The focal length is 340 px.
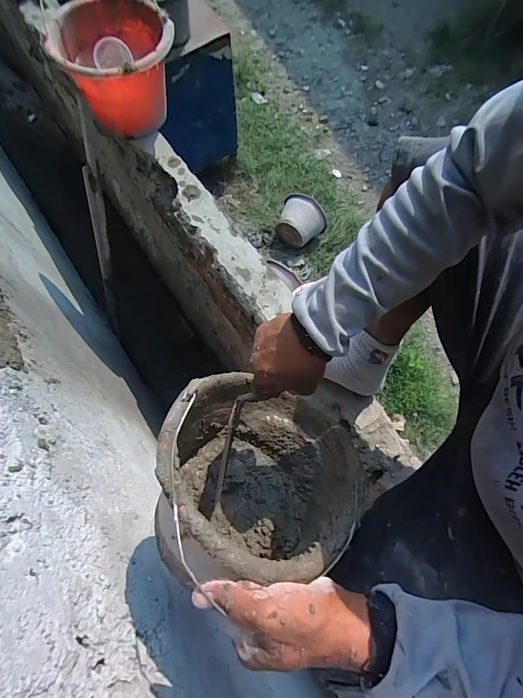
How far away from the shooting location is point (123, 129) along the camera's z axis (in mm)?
934

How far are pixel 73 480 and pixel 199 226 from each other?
640 mm

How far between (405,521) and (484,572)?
0.273ft

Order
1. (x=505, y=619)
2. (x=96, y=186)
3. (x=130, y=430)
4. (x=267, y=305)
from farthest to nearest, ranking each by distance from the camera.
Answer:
(x=96, y=186)
(x=130, y=430)
(x=267, y=305)
(x=505, y=619)

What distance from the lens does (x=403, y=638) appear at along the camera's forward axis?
0.771 ft

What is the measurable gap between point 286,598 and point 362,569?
18.7 centimetres

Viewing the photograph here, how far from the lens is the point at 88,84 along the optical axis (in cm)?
80.9

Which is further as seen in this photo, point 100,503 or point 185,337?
point 185,337

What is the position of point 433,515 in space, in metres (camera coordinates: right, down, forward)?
(0.197, 0.191, 0.391)

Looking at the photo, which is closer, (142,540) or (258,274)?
(142,540)

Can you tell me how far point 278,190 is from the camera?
2412 millimetres

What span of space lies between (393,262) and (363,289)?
1.31 inches

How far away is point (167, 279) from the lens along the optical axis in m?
1.89

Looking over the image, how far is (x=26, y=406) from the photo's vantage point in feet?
1.60

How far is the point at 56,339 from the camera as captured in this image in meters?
0.80

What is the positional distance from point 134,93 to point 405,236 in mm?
856

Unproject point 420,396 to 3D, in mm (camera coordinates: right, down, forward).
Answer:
(858, 264, 1871)

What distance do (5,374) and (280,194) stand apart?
89.41 inches

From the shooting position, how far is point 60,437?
1.669ft

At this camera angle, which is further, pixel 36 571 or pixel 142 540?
pixel 142 540

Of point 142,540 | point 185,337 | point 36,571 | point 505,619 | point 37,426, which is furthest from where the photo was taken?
point 185,337

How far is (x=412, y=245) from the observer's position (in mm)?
298

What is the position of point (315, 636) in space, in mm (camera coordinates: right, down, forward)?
(38, 205, 237)
